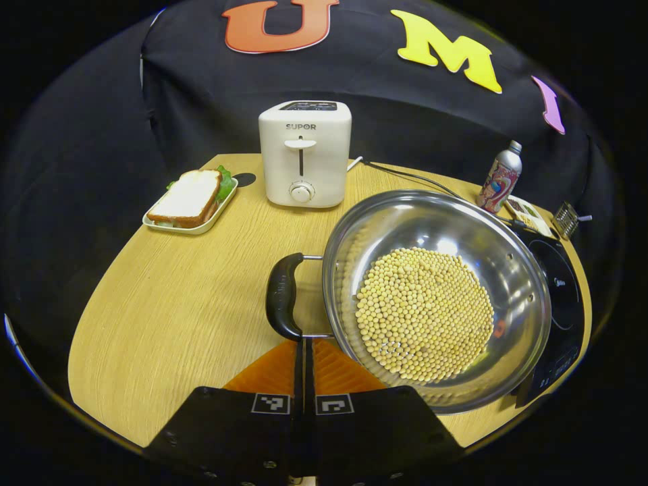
Please tell me the depth of the wooden table near (x=169, y=318) as seen from the camera. Give it in cm. -> 17.2 centimeters from the camera.
Please tell me the depth of the point at (x=156, y=195) as seen from the camera. Give it in cm. -> 47.4 centimeters from the camera.
Please tell me the depth of the sandwich tray near (x=191, y=200) as seen from the camera. Give it in cm. -> 26.0 centimeters from the camera.
Please tell me the depth of the white toaster near (x=304, y=153) as seen from the camera. Give it in cm. -> 23.7 centimeters from the camera.
